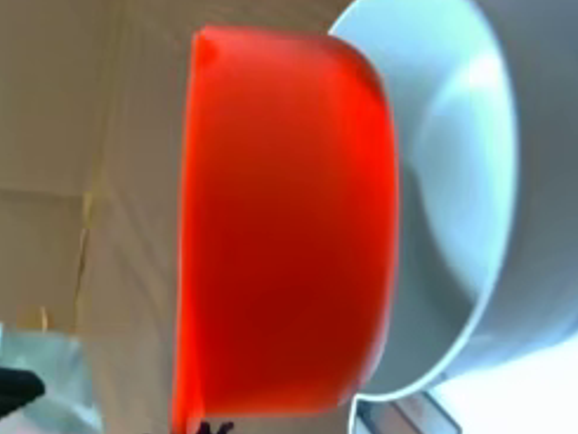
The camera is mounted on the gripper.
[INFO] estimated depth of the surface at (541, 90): 7 inches.
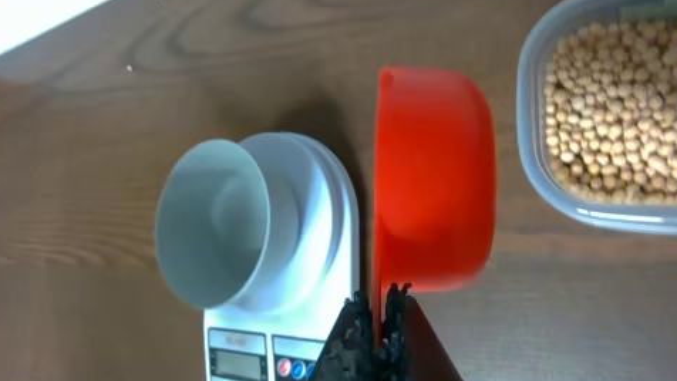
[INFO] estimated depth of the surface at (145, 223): 20 inches.
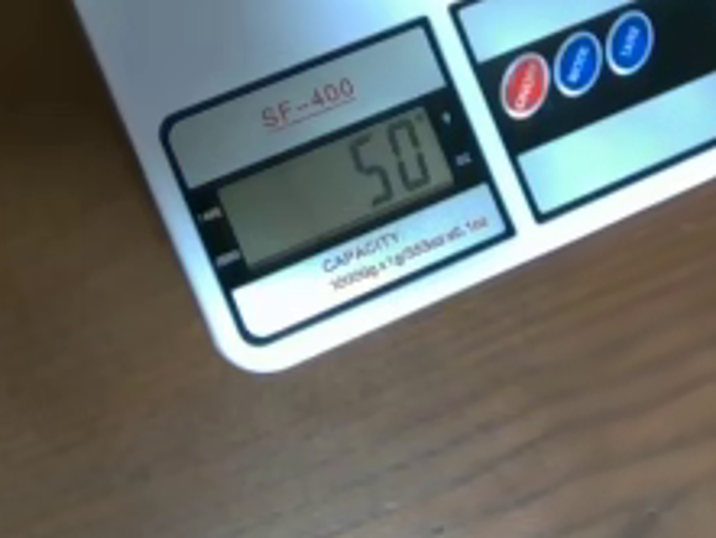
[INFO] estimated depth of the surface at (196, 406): 10 inches.
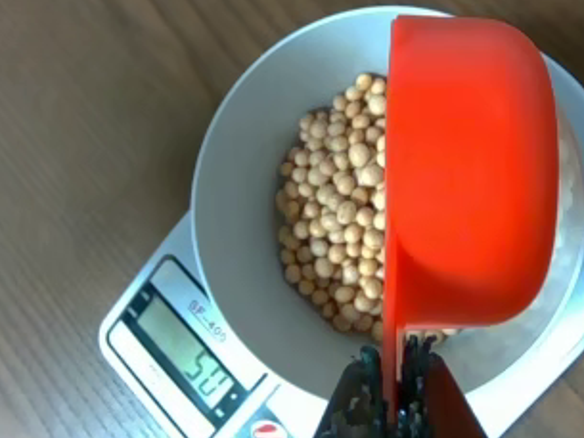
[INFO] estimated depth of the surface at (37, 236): 13 inches.
